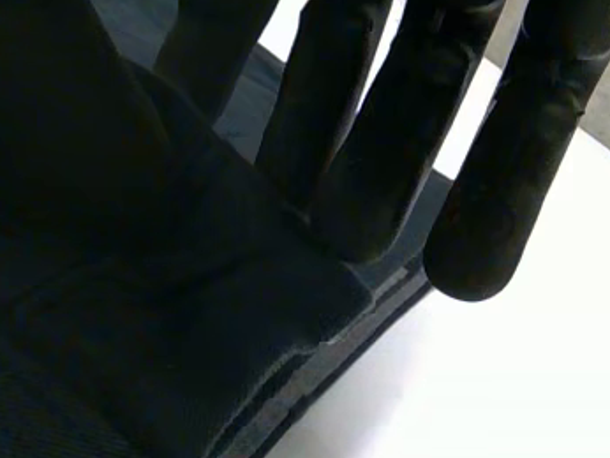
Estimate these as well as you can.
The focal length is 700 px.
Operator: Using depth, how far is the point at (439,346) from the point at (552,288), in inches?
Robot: 4.3 inches
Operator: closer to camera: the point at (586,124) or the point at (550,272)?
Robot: the point at (550,272)
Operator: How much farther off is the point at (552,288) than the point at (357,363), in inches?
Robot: 4.5 inches
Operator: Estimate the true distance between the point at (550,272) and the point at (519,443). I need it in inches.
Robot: 5.5 inches
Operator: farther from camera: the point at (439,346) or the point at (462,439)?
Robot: the point at (439,346)
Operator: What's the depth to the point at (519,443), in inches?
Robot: 9.6 inches
